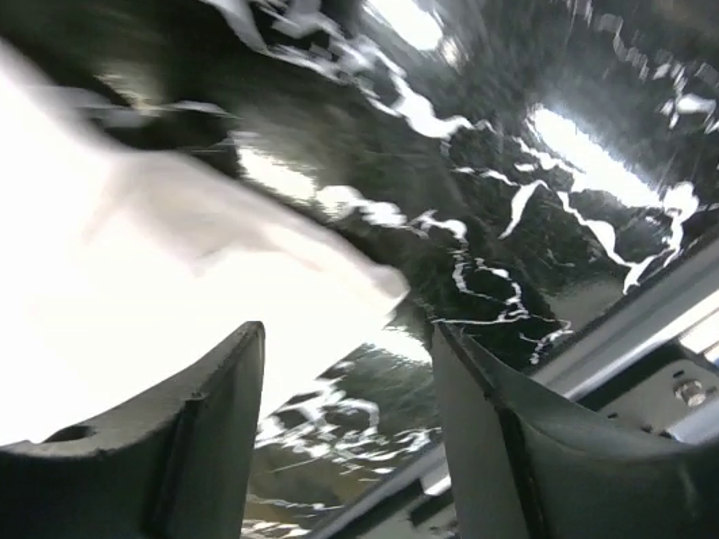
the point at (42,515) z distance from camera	49mm
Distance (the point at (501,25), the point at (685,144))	84mm
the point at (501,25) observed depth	133mm
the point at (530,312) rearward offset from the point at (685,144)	47mm
